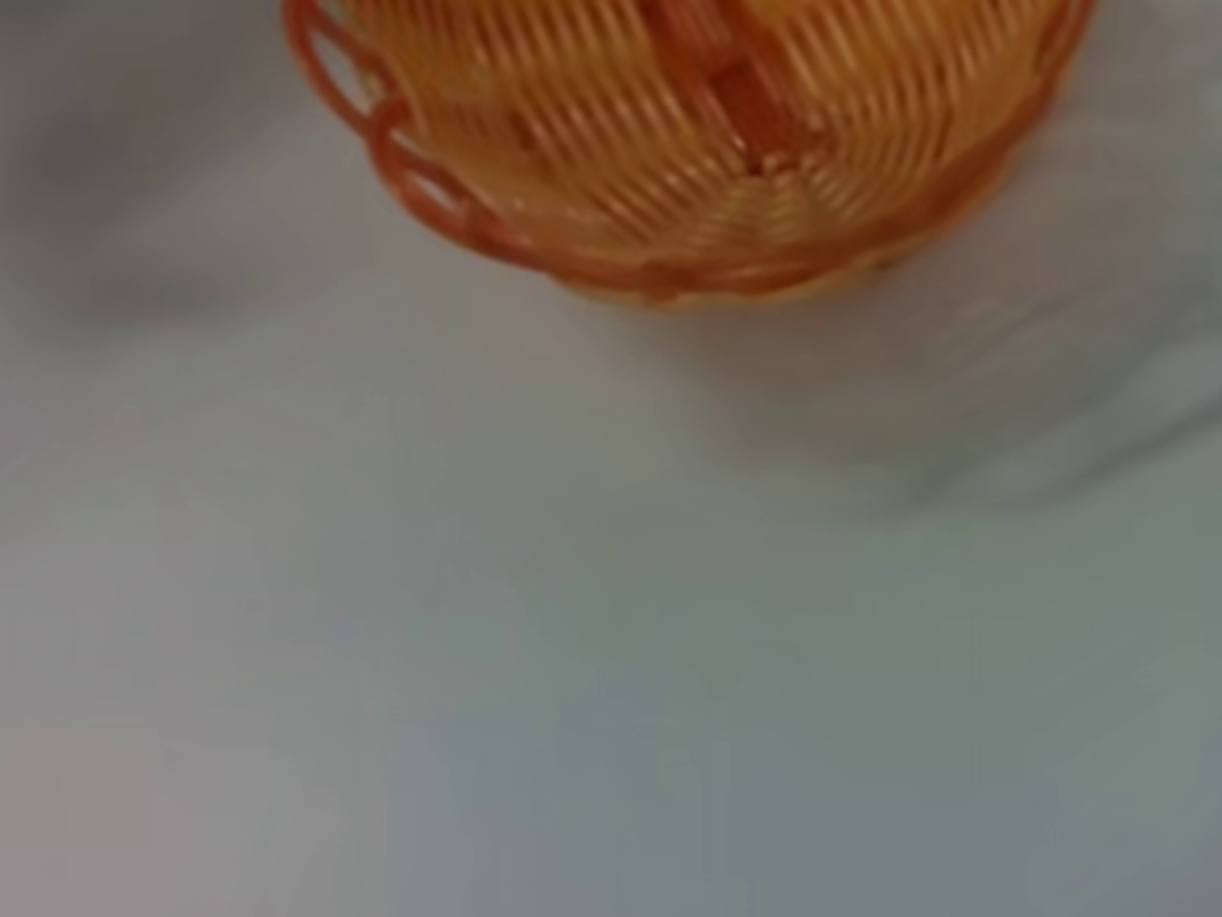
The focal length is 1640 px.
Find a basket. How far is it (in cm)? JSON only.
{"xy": [640, 112], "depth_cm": 28.7}
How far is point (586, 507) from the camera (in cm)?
26.9
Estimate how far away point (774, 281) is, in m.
0.233
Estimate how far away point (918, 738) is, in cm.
24.2
